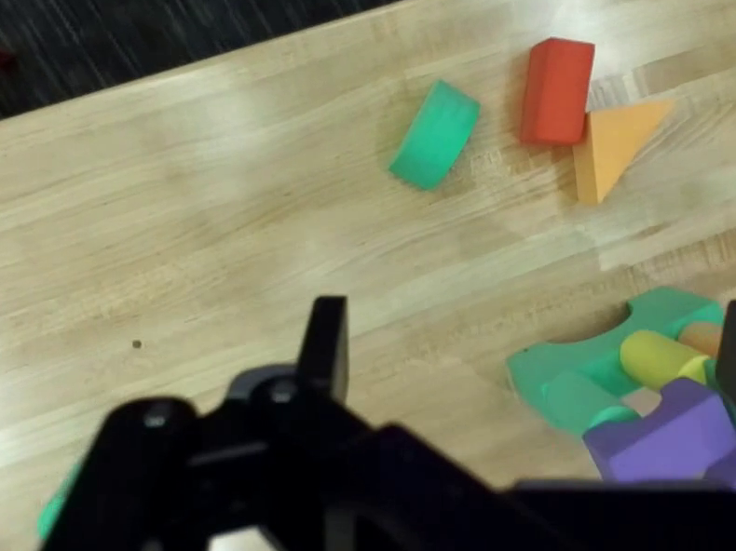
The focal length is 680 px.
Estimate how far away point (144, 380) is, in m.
0.515
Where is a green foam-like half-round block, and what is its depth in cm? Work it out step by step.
Pixel: (444, 121)
Endpoints: (411, 183), (461, 92)
Size in pixels = √((461 - 411)² + (183 - 92)²) = 104 px
Actual size ≈ 7.6 cm
Distance = focal length × actual size / size in pixels = 680 × 7.6 / 104 = 49.7 cm
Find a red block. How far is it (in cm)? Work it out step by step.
Pixel: (561, 56)
Endpoints: (550, 144), (564, 39)
Size in pixels = √((564 - 550)² + (144 - 39)²) = 106 px
Actual size ≈ 7.7 cm
Distance = focal length × actual size / size in pixels = 680 × 7.7 / 106 = 49.4 cm
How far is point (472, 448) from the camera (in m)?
0.575
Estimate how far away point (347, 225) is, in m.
0.529
